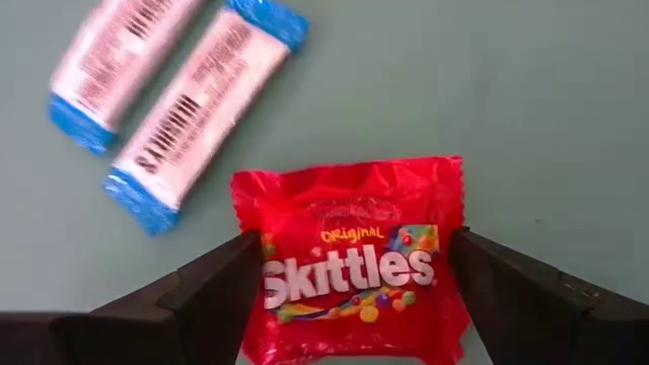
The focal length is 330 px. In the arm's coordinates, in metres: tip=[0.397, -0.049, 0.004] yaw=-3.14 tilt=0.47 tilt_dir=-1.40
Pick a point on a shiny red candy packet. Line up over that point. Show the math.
Shiny red candy packet: at (349, 258)
Going straight down, the gripper lands at: (357, 242)
Offset right in the image ≈ -0.002 m
Offset up in the image ≈ -0.004 m
Image right, in the arm's axes = (cos(yaw), sin(yaw)) = (cos(-3.14), sin(-3.14)) = (-1.000, -0.002)
Image up, in the arm's axes = (-sin(yaw), cos(yaw)) = (0.002, -1.000)
Move = offset right * image right + offset up * image up = -0.002 * (-1.000, -0.002) + (-0.004) * (0.002, -1.000) = (0.002, 0.004) m
New position = tip + move = (0.397, -0.049) + (0.002, 0.004) = (0.399, -0.045) m
Distance to move = sqrt(0.002^2 + 0.004^2) = 0.004 m
Lined up to begin with (within 0.02 m)? 0.004 < 0.02, so yes
